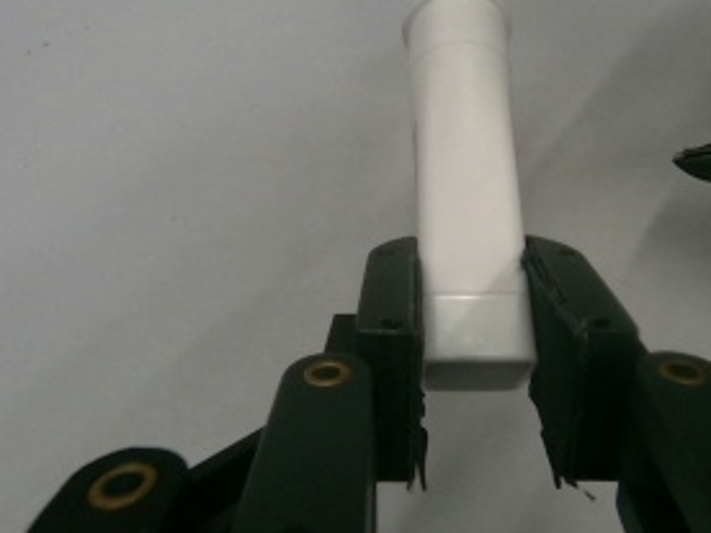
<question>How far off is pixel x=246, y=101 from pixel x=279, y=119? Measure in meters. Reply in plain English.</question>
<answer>The distance is about 0.014 metres.</answer>
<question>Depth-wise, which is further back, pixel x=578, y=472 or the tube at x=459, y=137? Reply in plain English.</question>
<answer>I'd go with the tube at x=459, y=137.</answer>
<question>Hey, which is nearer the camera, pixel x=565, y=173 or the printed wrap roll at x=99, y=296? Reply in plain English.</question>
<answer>I don't see any printed wrap roll in this image.</answer>
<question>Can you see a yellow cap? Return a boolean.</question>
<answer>False</answer>
